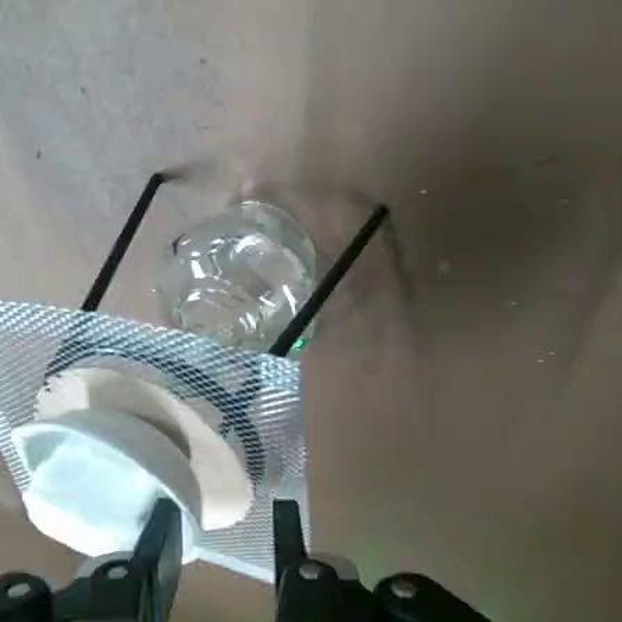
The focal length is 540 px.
Operator check: the crucible seen at (91, 480) left or right of TCP?
With respect to the fingers, the crucible seen at (91, 480) is located on the left.
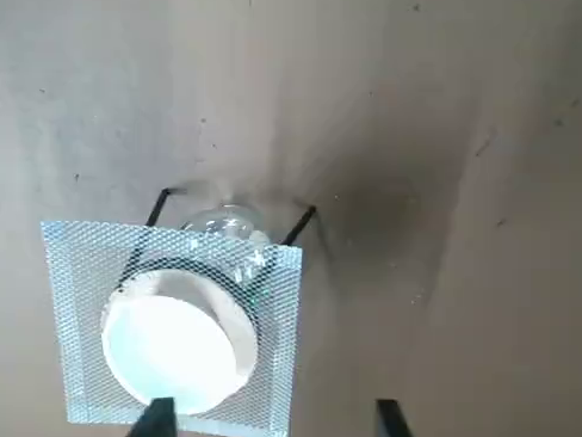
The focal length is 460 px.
Operator check: the glossy round crucible seen at (177, 346) left or right of TCP?
With respect to the fingers, the glossy round crucible seen at (177, 346) is located on the left.
